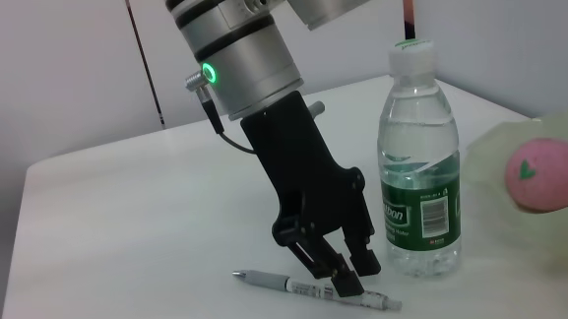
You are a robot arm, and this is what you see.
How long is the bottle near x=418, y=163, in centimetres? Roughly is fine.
18 centimetres.
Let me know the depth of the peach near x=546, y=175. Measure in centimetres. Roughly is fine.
51 centimetres.
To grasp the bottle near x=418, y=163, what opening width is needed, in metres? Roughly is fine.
0.06 metres.
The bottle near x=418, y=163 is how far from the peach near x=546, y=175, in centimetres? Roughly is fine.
15 centimetres.
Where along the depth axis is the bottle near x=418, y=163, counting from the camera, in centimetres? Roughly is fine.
42 centimetres.
